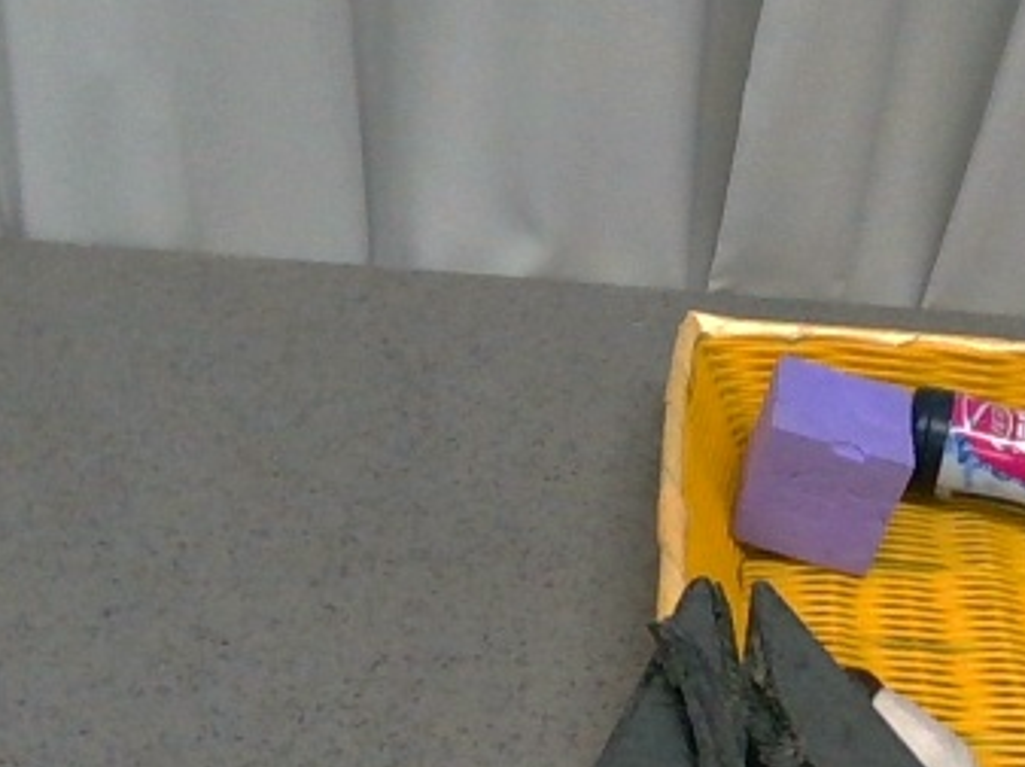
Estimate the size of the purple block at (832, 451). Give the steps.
Actual size ≈ 7.9 cm
Opposite edges: (802, 557), (854, 375)
Apparent size = √((854 − 802)² + (557 − 375)²) = 189 px
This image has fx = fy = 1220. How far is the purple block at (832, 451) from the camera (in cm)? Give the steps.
Depth = focal length × actual size / apparent size = 1220 × 7.9 / 189 = 51.0 cm
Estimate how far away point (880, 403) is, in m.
0.504
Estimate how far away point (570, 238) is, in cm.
70.3
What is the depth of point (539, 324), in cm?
67.7
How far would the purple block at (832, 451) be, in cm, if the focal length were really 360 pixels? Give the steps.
Depth = focal length × actual size / apparent size = 360 × 7.9 / 189 = 15.0 cm
